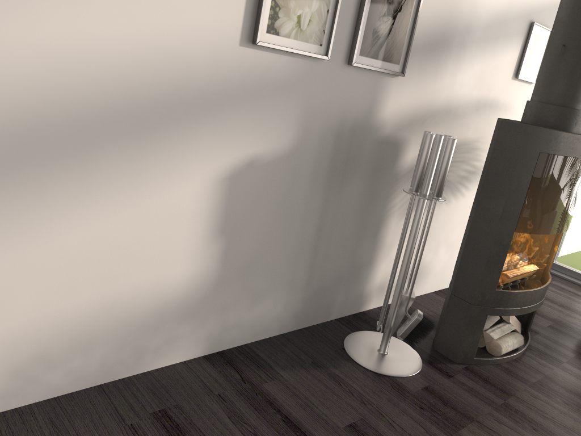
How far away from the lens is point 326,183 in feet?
7.88

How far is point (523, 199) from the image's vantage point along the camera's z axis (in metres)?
2.37

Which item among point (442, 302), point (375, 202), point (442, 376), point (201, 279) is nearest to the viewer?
point (201, 279)

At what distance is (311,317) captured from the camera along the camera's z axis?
266cm

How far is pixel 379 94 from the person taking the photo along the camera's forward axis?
2448mm

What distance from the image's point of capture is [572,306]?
12.1 ft

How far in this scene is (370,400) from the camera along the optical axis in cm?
215

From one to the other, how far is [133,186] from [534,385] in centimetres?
216

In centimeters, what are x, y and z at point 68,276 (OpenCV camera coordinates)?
(-76, 27, 171)

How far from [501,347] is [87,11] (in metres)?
2.50

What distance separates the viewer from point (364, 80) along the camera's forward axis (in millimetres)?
2349

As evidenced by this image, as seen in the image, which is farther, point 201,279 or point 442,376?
point 442,376

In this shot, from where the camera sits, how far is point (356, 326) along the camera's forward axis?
2.76 m

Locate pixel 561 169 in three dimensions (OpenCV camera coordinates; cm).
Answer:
(129, -14, 238)

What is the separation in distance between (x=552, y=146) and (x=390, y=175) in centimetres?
78

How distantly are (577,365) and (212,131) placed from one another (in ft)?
7.91

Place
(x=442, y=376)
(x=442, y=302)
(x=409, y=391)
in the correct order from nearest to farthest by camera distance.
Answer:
(x=409, y=391) → (x=442, y=376) → (x=442, y=302)

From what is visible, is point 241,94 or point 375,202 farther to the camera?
point 375,202

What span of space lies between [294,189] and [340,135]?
0.34 m

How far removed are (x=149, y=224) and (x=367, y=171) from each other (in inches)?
46.8

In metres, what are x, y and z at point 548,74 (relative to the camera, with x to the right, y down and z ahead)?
(1.27, -0.61, 2.47)

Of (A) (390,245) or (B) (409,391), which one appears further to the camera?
(A) (390,245)

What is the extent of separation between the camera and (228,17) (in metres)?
1.79
